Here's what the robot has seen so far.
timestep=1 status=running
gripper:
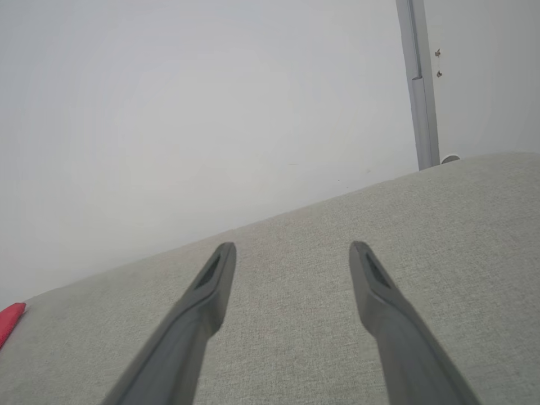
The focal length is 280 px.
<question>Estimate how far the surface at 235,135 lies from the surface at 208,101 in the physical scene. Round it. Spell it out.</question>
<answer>eight centimetres</answer>
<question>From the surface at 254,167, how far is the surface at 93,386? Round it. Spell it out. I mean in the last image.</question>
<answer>forty-one centimetres</answer>
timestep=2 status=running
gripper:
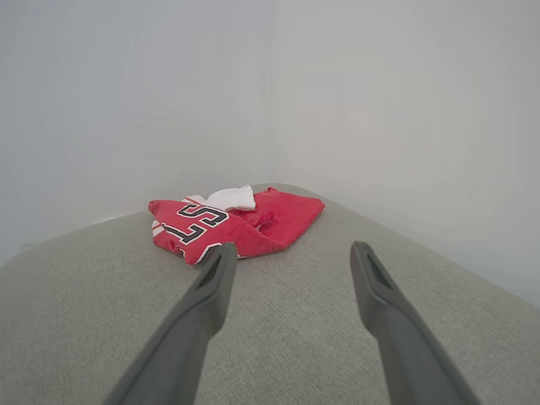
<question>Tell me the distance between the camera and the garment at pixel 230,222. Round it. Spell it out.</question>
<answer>thirty-two centimetres</answer>
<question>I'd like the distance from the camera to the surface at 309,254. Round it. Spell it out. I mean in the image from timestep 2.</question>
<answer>thirty-five centimetres</answer>
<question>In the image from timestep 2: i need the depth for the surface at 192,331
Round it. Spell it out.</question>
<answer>seven centimetres</answer>
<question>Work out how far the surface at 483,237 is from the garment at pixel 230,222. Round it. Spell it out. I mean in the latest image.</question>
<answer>thirty-nine centimetres</answer>
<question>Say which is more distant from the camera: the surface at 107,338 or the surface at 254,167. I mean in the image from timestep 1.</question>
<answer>the surface at 254,167</answer>
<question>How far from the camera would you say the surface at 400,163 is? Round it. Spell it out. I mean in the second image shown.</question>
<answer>forty-nine centimetres</answer>
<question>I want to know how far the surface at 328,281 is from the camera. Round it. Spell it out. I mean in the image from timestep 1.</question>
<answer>twenty-eight centimetres</answer>
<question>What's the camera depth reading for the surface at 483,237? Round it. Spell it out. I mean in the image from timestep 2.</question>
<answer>forty-one centimetres</answer>
